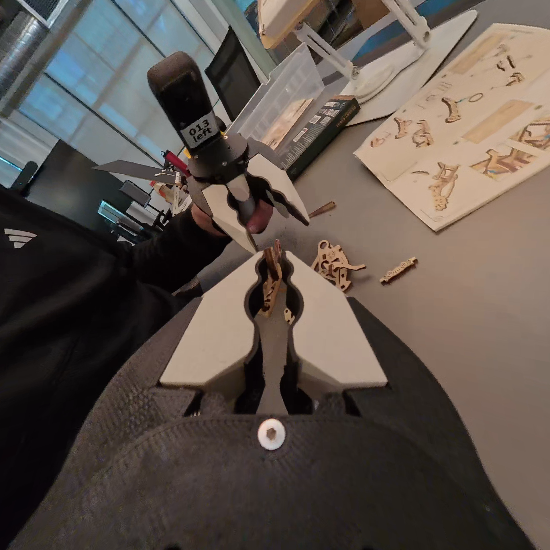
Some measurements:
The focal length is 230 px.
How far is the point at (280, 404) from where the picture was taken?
Roughly 207mm
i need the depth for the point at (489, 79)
Roughly 213mm
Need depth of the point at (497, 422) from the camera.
Roughly 115mm
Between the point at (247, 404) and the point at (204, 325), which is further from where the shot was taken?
The point at (247, 404)
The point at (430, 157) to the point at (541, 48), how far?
Roughly 109mm
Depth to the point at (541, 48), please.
Roughly 195mm
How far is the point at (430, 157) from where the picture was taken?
Roughly 227mm
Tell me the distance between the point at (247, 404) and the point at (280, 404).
Roughly 42mm
